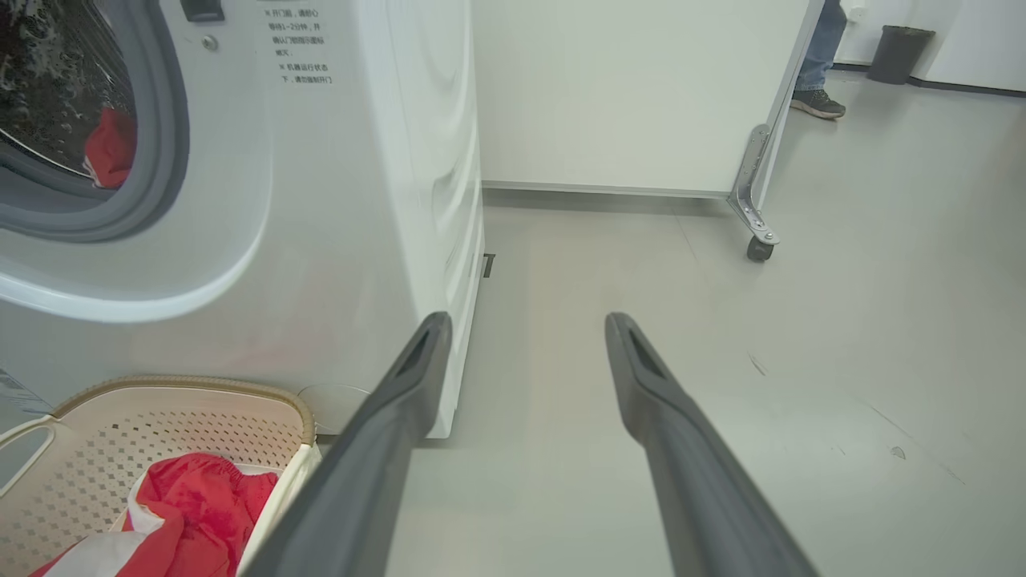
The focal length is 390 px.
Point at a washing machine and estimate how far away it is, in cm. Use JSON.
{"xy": [321, 200], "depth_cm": 25.9}
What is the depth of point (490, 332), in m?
0.636
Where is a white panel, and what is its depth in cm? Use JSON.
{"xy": [632, 88], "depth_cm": 70.6}
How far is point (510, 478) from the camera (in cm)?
45.1
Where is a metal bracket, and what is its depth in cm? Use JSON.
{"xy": [749, 172], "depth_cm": 79.4}
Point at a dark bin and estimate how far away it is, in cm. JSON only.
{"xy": [899, 52], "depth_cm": 207.2}
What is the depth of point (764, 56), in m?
0.651
